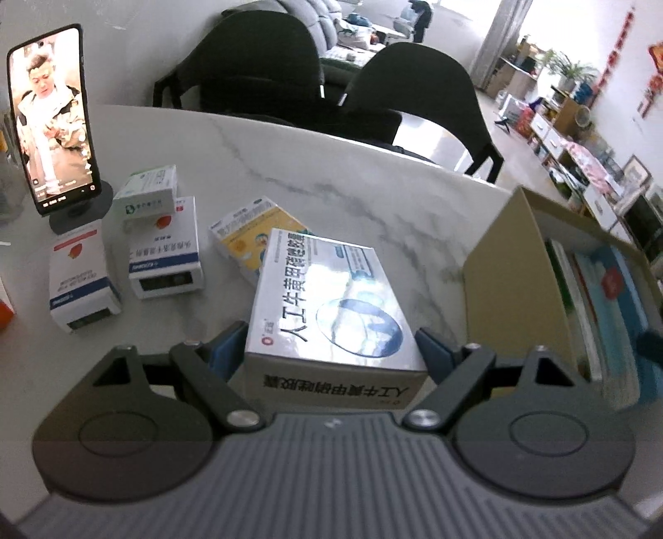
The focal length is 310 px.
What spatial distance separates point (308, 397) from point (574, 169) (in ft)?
9.290

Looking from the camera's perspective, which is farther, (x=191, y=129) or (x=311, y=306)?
(x=191, y=129)

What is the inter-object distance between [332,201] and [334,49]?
7.261 feet

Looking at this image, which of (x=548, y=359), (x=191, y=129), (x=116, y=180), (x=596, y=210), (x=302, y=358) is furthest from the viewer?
(x=596, y=210)

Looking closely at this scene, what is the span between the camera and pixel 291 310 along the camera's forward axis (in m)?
0.128

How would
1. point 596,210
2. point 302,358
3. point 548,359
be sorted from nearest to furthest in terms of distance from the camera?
point 548,359, point 302,358, point 596,210

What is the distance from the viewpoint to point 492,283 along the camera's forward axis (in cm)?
22.0

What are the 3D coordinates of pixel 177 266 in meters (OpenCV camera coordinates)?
(-0.105, 0.005, 0.191)

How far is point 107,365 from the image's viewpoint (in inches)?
2.75

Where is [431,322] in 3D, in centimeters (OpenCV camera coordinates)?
(8.1, 5.2, 24.2)

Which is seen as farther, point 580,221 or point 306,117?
point 306,117

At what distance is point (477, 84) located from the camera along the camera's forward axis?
3.673 m

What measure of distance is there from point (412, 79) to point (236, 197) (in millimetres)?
749

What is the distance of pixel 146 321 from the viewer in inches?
7.41

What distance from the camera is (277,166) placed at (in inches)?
12.78

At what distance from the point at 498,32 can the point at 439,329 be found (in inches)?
186.34

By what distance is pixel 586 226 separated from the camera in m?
0.213

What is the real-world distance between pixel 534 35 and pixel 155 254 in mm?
4780

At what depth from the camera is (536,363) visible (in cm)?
7.3

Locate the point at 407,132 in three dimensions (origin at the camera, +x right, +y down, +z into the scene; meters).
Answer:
(0.525, -0.899, 2.030)

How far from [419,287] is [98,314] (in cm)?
26.0

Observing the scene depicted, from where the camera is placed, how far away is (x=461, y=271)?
0.285 m
